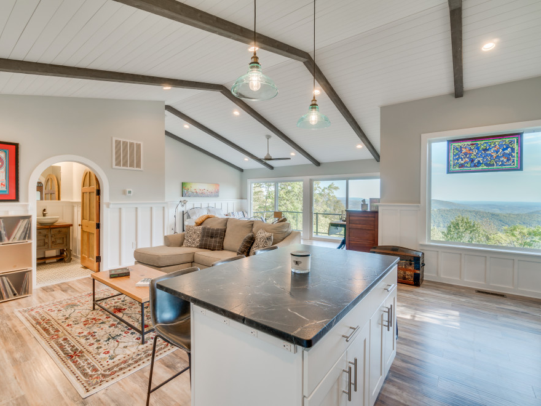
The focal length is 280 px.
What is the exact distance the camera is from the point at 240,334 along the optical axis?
3.78ft

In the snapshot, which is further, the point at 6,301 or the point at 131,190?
the point at 131,190

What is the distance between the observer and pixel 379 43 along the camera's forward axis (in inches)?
145

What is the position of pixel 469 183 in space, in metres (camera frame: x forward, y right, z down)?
(4.37, 3.08, -0.31)

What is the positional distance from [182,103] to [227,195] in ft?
14.7

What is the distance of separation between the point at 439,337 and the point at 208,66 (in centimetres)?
441

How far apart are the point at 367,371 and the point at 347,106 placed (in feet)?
15.8

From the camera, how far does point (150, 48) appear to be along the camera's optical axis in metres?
3.21

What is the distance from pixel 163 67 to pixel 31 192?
2655 mm

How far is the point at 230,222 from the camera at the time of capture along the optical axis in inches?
194

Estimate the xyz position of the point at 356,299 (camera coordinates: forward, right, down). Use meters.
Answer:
(1.31, 0.40, 0.45)

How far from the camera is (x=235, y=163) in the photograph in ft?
33.8

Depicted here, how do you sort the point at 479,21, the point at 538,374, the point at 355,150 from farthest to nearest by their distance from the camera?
the point at 355,150
the point at 479,21
the point at 538,374

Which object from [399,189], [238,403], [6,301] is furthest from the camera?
[399,189]

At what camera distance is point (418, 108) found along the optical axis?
180 inches

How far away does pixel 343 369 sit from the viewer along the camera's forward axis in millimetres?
1260

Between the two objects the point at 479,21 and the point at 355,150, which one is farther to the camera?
the point at 355,150

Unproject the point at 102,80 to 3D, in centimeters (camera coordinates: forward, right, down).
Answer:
(366, -224, -164)

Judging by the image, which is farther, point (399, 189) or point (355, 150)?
point (355, 150)

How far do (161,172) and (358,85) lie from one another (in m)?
4.06

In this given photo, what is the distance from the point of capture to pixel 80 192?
5677 mm

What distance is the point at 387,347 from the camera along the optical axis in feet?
6.66

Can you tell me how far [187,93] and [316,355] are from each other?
543cm
